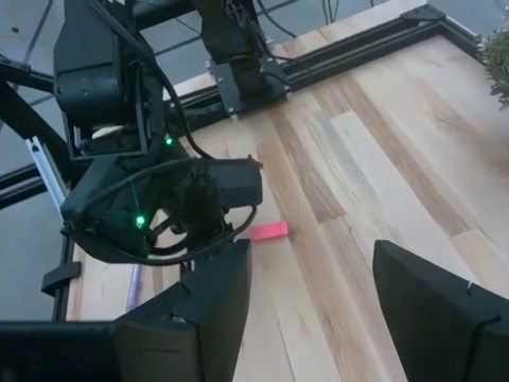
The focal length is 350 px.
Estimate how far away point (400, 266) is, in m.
0.086
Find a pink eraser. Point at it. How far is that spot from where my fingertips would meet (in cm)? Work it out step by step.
Where the fingertips would meet: at (314, 252), depth: about 10.9 cm
Pink eraser: at (276, 229), depth: about 46.3 cm
Ahead = object depth - fingertip depth = 46.3 - 10.9 = 35.4 cm
Right of the fingertips: about -1.7 cm
Down from the fingertips: about 3.0 cm
Distance = sqrt(ahead^2 + right^2 + down^2) = sqrt(35.4^2 + (-1.7)^2 + 3.0^2) = 35.6 cm
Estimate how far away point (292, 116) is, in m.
0.601
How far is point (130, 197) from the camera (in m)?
0.269
